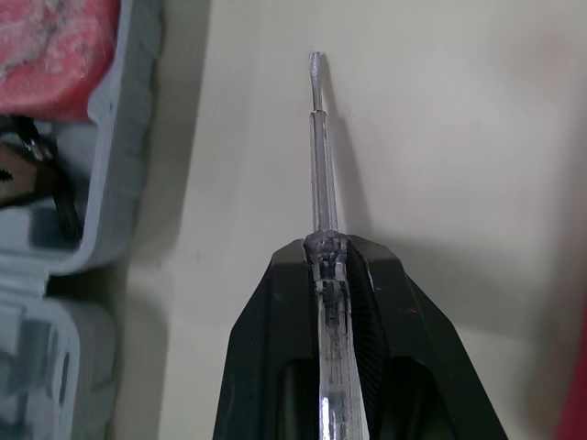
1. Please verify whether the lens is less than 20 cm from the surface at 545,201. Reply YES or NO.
YES.
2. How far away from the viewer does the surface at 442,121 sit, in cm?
The depth is 9.8 cm.
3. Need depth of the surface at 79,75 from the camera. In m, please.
Somewhere near 0.109 m.
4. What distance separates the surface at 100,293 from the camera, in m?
It's about 0.124 m away.
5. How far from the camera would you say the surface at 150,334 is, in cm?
It's 11.7 cm away.
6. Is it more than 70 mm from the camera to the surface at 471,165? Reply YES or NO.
YES.
